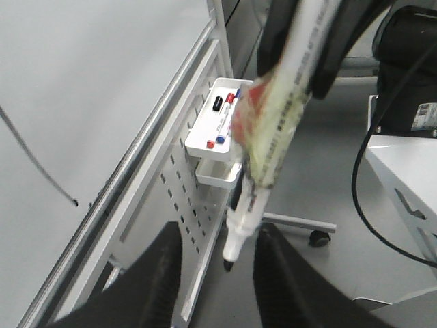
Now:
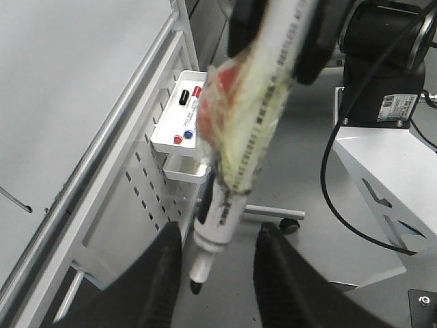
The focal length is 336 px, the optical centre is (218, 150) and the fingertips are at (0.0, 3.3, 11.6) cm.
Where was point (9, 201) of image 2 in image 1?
[59, 194]
